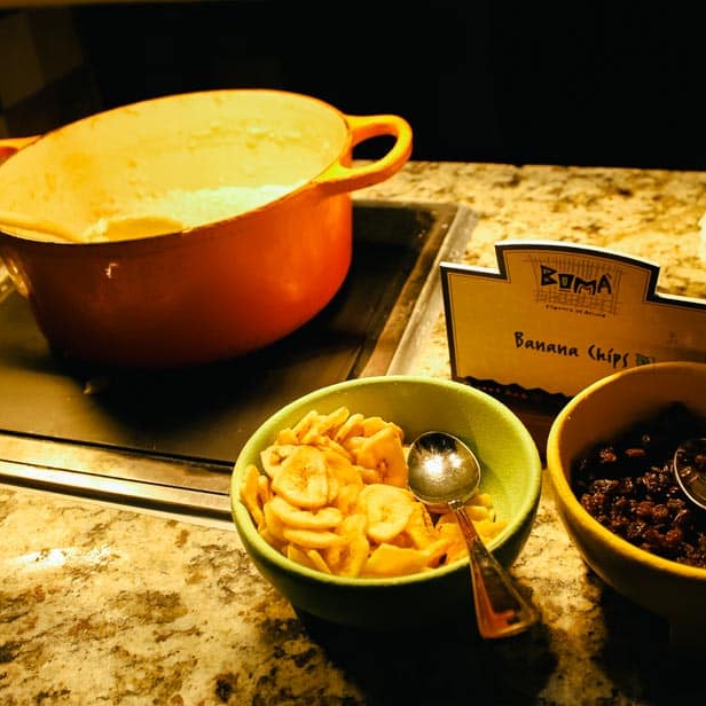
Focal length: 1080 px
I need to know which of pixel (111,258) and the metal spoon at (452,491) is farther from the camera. pixel (111,258)
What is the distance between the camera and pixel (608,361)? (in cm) ~60.9 centimetres
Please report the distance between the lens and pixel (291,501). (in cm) ~52.5 centimetres
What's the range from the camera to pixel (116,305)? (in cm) ~68.9 centimetres
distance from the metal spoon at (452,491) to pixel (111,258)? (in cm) ~25.5 centimetres
